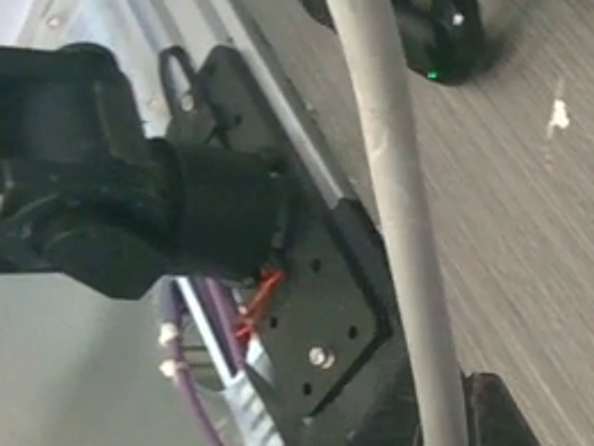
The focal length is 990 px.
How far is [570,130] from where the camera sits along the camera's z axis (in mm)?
362

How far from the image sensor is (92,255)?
407 millimetres

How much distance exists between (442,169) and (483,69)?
0.045m

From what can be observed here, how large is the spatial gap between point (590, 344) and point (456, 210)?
87mm

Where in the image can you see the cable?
[363,58]

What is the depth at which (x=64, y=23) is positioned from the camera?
27.58 inches

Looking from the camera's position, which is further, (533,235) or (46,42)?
(46,42)

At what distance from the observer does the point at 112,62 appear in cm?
42.3

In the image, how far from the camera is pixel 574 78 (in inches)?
14.26

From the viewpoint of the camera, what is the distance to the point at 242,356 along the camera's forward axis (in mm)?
500

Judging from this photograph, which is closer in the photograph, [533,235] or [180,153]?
[533,235]

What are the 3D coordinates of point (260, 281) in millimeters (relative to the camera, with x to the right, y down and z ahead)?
(-15, 28, 480)

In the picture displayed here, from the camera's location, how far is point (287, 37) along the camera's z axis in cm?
50.8

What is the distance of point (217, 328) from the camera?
527mm

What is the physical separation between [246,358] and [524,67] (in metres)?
0.207

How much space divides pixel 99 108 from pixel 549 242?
184 millimetres

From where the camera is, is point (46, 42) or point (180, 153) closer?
point (180, 153)

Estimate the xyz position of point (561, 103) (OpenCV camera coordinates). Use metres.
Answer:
(0.101, -0.046, 0.366)
